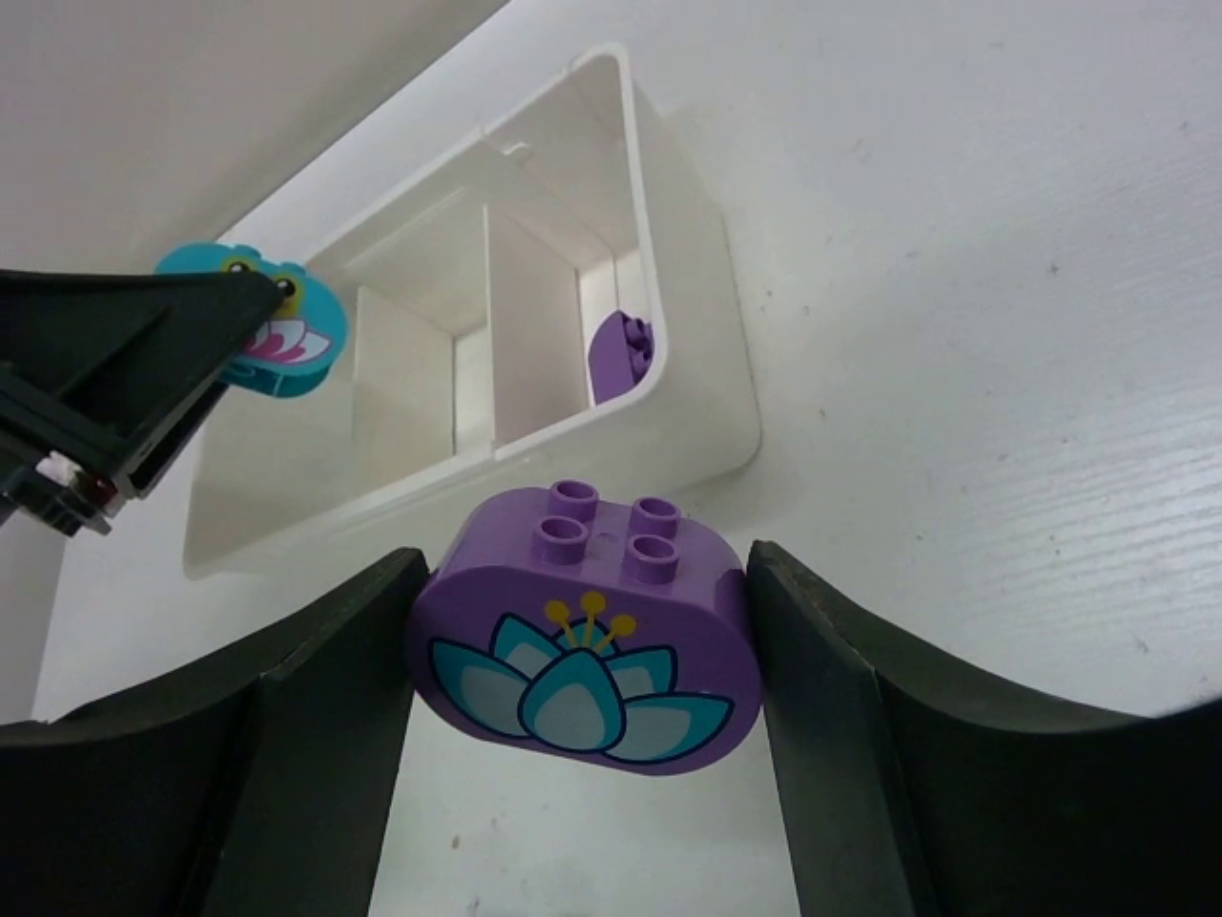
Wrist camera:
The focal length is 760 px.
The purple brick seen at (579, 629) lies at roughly 119 millimetres from the camera.
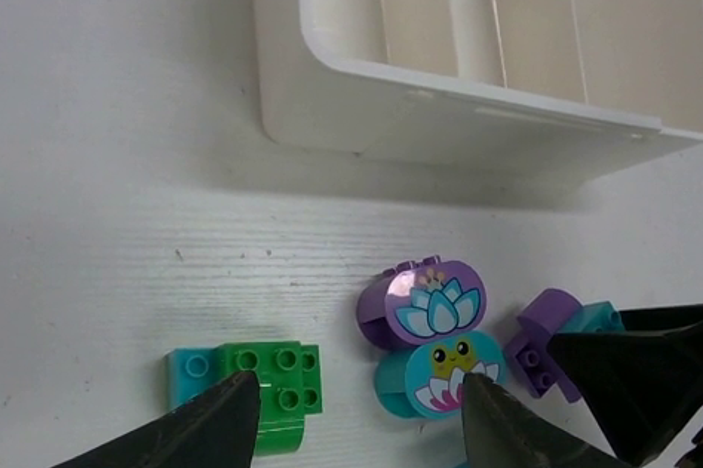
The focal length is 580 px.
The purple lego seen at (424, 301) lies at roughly 292 millimetres from the camera.
